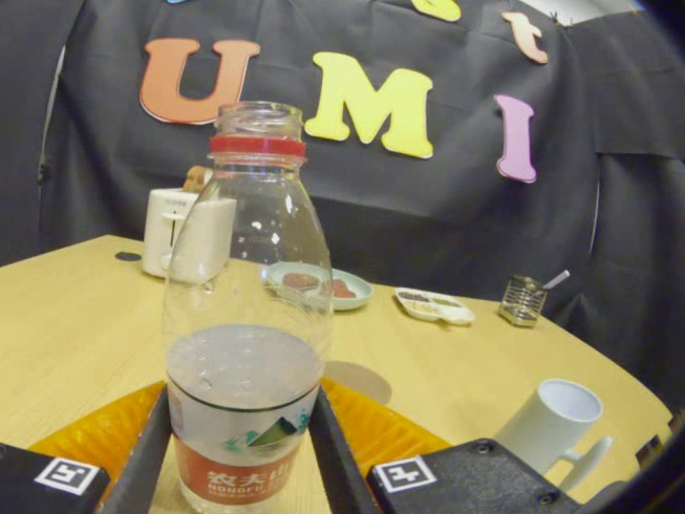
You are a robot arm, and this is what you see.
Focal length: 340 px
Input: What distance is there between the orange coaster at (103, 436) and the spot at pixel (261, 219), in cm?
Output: Approximately 9.9cm.
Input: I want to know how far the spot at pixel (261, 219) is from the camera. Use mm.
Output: The spot at pixel (261, 219) sits about 97mm away.
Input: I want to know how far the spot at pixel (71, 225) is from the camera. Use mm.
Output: The camera is 700mm from the spot at pixel (71, 225).
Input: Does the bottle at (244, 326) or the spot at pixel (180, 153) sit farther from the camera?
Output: The spot at pixel (180, 153) is the more distant one.
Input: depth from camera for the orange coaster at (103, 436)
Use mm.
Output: It's about 78mm away.
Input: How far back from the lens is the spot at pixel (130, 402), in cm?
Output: Looks like 10.5cm.
